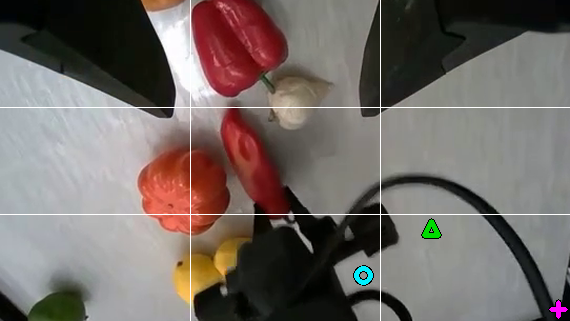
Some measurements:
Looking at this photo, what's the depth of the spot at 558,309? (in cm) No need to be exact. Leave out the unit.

59

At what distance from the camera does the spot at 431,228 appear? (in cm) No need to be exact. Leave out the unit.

45

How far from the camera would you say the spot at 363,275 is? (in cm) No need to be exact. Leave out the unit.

48

